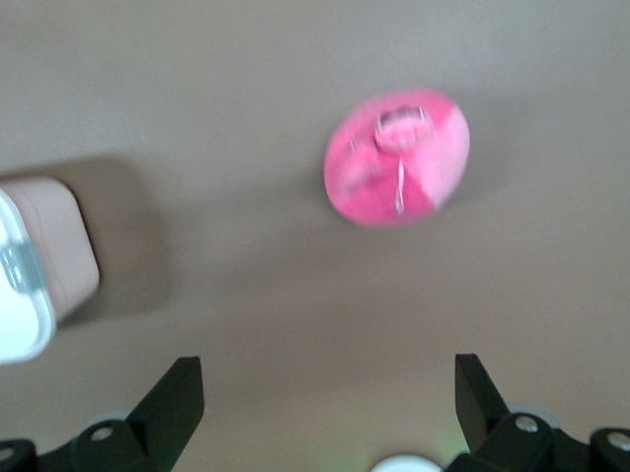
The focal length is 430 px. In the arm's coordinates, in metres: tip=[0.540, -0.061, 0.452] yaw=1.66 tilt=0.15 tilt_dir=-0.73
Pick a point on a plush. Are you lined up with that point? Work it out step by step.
Plush: at (398, 152)
Spot straight below the gripper: (376, 199)
Gap right in the image: about 0.025 m
Gap up in the image: about 0.054 m
Image right, in the arm's axes = (cos(yaw), sin(yaw)) = (cos(1.66), sin(1.66)) = (-0.089, 0.996)
Image up, in the arm's axes = (-sin(yaw), cos(yaw)) = (-0.996, -0.089)
Move = gap right * image right + gap up * image up = 0.025 * (-0.089, 0.996) + 0.054 * (-0.996, -0.089) = (-0.056, 0.020) m
Target = tip + move = (0.540, -0.061) + (-0.056, 0.020) = (0.484, -0.041) m
Length of the move = sqrt((-0.056)^2 + 0.020^2) = 0.059 m
Lined up (within 0.02 m)? 0.059 >= 0.02, so no
